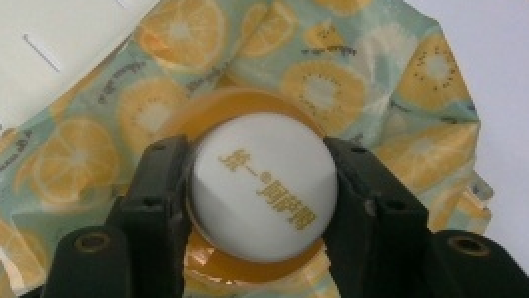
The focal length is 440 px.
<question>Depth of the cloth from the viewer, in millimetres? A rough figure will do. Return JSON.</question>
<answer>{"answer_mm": 262}</answer>
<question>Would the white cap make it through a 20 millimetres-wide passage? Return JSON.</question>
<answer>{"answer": false}</answer>
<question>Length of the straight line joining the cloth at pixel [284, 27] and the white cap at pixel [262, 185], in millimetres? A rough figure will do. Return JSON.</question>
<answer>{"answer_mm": 193}</answer>
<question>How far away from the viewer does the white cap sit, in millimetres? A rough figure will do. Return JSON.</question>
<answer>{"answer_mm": 91}</answer>
